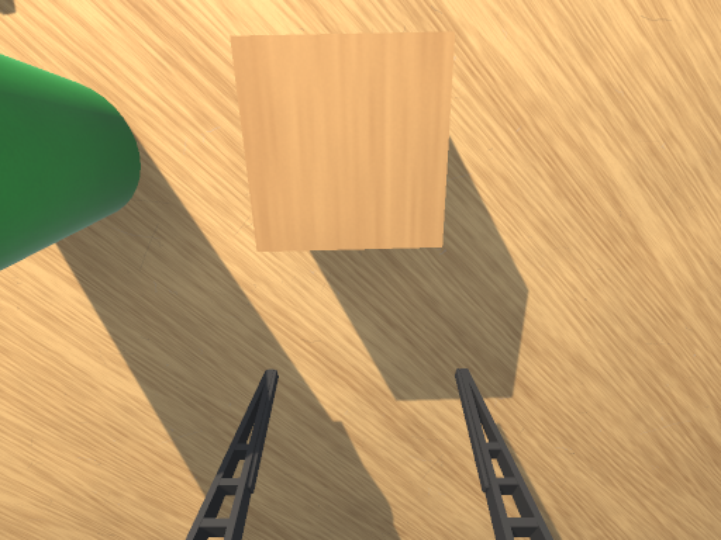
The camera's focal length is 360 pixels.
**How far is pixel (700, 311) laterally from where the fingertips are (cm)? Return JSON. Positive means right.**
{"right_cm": 14.5}

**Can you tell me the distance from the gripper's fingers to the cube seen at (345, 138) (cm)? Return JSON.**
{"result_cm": 8.4}

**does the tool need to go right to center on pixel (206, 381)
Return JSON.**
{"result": false}

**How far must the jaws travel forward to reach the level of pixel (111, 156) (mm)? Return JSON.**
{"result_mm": 29}

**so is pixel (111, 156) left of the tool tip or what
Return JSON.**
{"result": true}

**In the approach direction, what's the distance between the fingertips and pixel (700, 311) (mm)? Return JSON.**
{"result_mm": 31}

